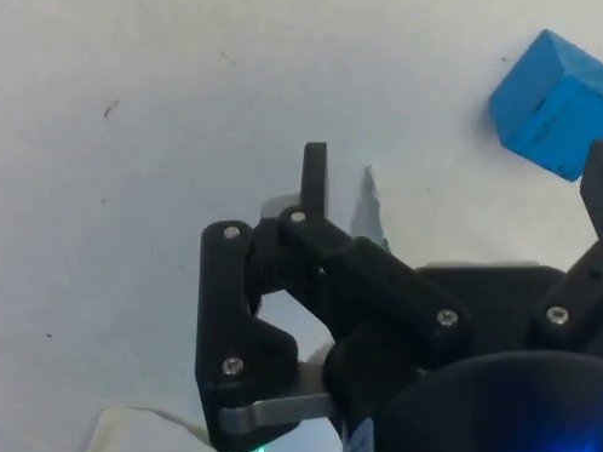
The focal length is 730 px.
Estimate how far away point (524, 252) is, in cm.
49.4
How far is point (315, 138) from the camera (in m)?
0.440
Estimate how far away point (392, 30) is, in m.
0.395
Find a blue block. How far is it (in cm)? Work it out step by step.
Pixel: (561, 101)
Endpoints: (525, 157), (598, 60)
Size in pixels = √((598 - 525)² + (157 - 60)²) = 121 px
Actual size ≈ 6.6 cm
Distance = focal length · actual size / size in pixels = 730 · 6.6 / 121 = 39.8 cm
